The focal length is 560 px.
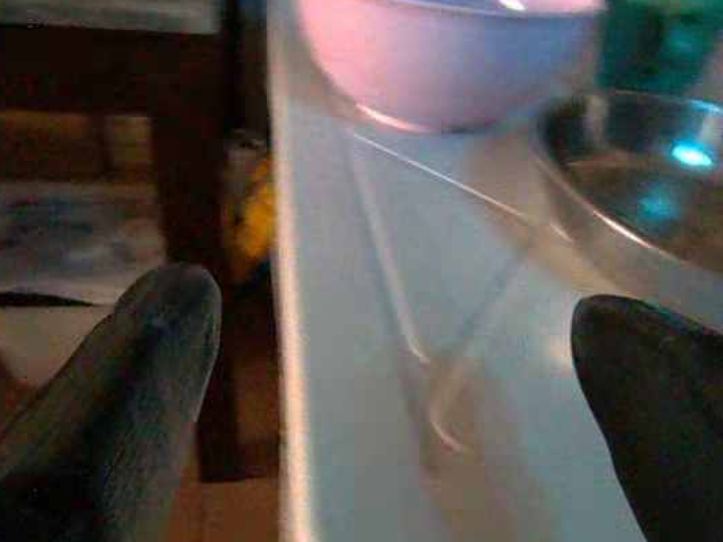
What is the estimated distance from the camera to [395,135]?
25.0 centimetres

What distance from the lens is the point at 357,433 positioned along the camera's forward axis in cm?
12.5

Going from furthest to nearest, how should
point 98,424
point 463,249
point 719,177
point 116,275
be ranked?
point 116,275 → point 719,177 → point 463,249 → point 98,424

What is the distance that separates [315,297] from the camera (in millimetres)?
161

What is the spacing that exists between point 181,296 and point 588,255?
14.6 centimetres

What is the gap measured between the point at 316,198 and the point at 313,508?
0.120m

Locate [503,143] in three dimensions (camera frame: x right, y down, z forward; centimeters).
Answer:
(6.4, -5.8, 25.3)

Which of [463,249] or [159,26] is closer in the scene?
[463,249]

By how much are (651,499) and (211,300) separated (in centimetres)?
7.3

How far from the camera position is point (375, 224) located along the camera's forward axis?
19.3 centimetres

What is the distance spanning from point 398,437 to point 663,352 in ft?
0.210

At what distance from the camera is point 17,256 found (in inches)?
32.71

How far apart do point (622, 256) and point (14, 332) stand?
93.0 centimetres

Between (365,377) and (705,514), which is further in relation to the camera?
(365,377)

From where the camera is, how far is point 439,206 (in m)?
0.207

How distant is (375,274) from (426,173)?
7.2cm

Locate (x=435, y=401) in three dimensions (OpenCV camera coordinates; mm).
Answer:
(18, 31, 134)

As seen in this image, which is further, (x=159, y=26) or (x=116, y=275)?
(x=116, y=275)

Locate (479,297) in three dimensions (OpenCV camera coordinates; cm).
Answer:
(3.5, 0.8, 16.7)

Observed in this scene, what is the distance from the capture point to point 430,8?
0.197 metres

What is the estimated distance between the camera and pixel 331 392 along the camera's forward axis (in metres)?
0.134

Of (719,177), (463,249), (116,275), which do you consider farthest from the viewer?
(116,275)

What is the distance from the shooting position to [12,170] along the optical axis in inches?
36.35
